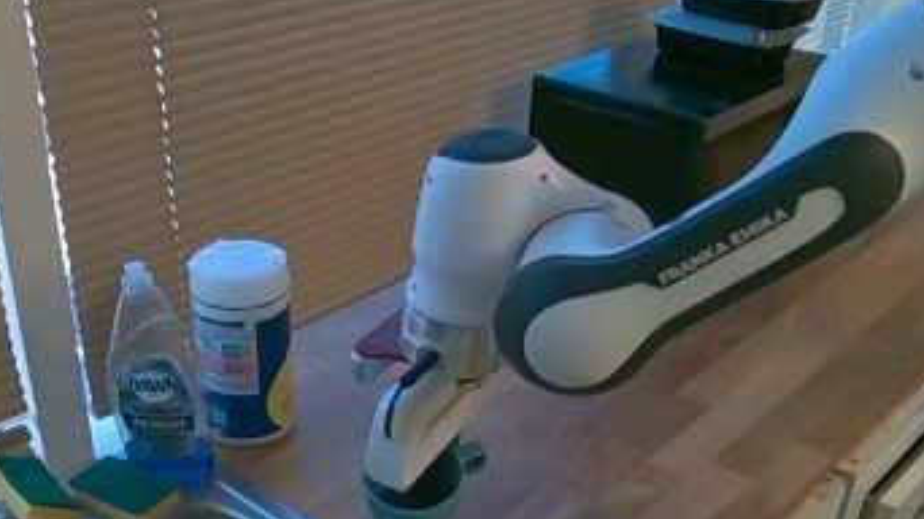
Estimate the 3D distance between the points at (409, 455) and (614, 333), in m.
0.201
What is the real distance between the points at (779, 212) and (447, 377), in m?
0.283
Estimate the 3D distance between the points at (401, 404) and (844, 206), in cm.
32.5
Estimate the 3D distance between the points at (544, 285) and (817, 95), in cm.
19.7
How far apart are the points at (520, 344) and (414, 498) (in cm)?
28.6
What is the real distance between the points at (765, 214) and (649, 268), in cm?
7.2
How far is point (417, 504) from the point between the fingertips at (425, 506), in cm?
1.1
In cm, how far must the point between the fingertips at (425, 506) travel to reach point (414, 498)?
1.7
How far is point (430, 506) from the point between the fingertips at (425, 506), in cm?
1.7
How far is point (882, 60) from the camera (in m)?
0.637
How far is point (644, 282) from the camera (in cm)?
67.2
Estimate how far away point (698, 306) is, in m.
0.673
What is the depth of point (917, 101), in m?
0.625
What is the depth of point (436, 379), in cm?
83.5
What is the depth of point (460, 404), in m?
0.885
